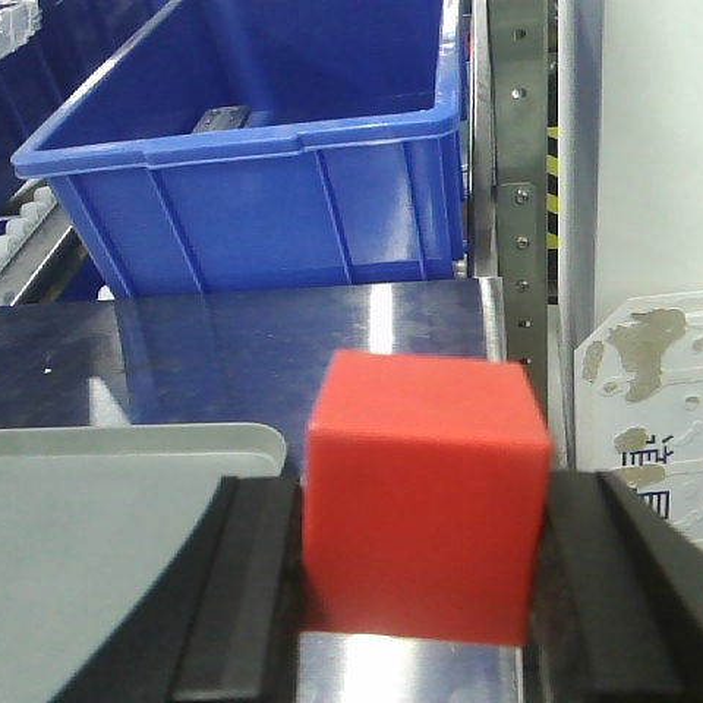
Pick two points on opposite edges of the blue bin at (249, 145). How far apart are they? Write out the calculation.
Physical size ≈ 34.3 cm
Edges: (16, 152), (457, 139)
Apparent size = √((457 - 16)² + (152 - 139)²) = 441 px
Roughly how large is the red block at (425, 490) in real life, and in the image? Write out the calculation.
Physical size ≈ 4.2 cm
Edges: (414, 636), (435, 358)
Apparent size = √((435 - 414)² + (636 - 358)²) = 279 px
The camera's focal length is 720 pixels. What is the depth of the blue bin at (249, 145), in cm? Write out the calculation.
Distance from the camera = focal length × physical size / apparent size = 720 × 34.3 / 441 = 56.0 cm
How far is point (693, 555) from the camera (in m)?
0.09
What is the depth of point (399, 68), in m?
0.93
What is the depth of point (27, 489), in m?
0.43
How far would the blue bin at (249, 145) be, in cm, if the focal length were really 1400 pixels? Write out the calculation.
Distance from the camera = focal length × physical size / apparent size = 1400 × 34.3 / 441 = 108.9 cm
